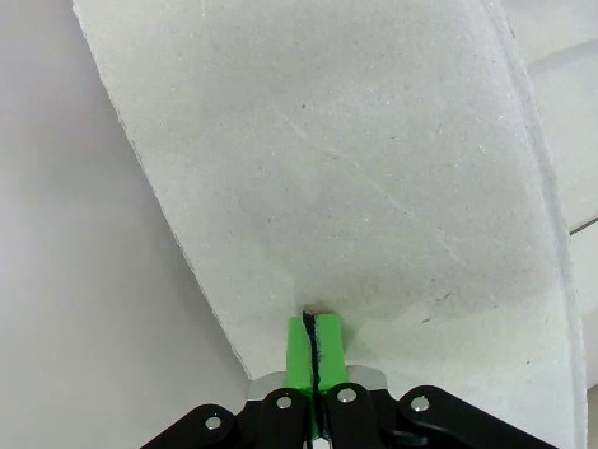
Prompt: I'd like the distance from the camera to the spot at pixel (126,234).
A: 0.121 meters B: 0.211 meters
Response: B

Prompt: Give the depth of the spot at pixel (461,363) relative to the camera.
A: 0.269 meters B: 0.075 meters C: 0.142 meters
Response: C

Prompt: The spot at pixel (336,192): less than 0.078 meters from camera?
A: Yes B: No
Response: B

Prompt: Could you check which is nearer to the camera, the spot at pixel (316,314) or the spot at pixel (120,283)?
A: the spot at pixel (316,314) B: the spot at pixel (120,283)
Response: A

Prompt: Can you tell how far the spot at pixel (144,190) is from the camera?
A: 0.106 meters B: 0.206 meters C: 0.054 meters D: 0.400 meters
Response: B

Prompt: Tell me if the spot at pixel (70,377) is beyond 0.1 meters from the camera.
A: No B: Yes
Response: B

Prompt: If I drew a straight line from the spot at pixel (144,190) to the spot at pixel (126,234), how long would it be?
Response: 0.024 meters.

